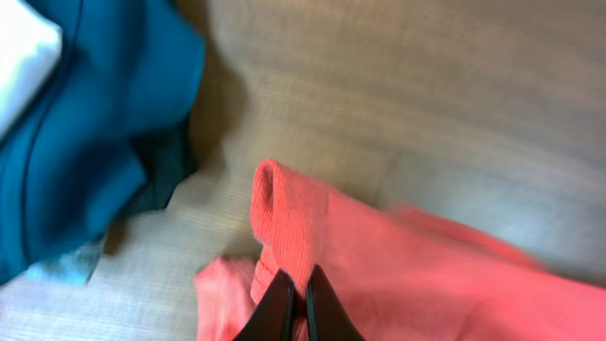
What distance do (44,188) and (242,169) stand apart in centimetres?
13.0

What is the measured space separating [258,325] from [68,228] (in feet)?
0.511

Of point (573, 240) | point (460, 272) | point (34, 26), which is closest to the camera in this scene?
point (34, 26)

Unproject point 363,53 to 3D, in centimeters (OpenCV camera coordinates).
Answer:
(5.1, -10.1, 26.2)

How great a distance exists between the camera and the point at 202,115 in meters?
0.247

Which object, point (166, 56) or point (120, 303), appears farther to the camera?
point (120, 303)

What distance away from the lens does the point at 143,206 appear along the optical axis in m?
0.189

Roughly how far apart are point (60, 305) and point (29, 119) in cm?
17.9

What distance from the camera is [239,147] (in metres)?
0.251

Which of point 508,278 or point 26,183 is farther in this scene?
point 508,278

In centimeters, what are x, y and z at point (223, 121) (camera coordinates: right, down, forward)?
(-6.4, -4.0, 24.9)

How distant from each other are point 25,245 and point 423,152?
0.911ft

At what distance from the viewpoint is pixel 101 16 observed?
144mm

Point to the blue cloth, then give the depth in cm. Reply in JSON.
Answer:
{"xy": [85, 123], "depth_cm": 14.3}

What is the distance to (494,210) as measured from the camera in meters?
0.282

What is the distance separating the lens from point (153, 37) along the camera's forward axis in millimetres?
165

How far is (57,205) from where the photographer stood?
15.5 cm

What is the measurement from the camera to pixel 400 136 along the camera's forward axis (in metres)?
0.268
